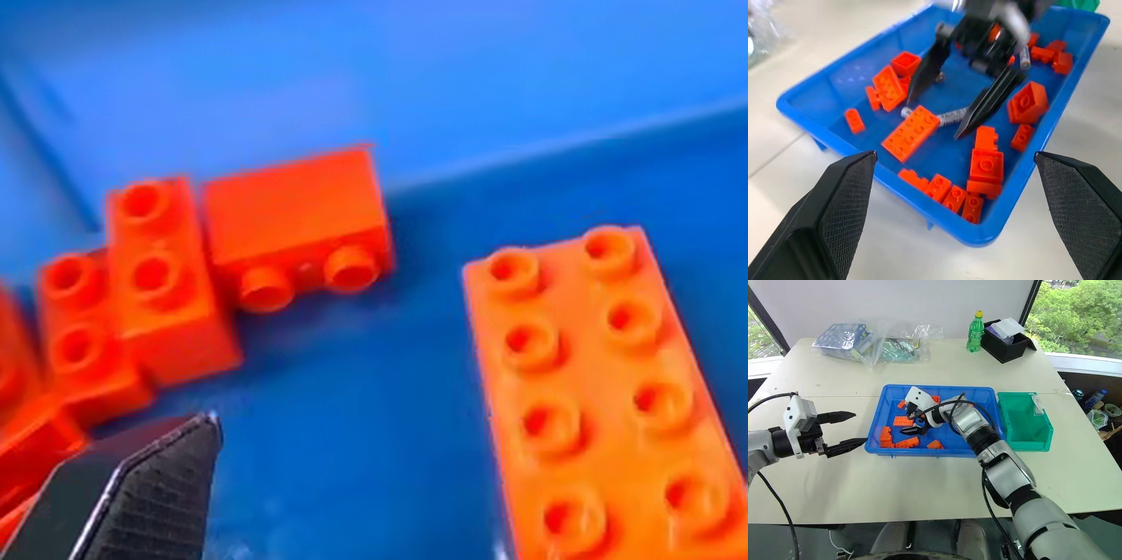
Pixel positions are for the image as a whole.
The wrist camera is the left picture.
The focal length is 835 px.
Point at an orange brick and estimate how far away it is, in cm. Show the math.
Location: (610, 418)
Opposite edges: (494, 447), (710, 399)
Size in pixels = √((710 − 494)² + (447 − 399)²) = 221 px
Real size ≈ 3.4 cm
Depth = focal length × real size ÷ size in pixels = 835 × 3.4 ÷ 221 = 12.8 cm
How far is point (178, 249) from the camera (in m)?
0.15
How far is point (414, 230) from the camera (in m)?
0.17
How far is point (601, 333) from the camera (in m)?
0.14
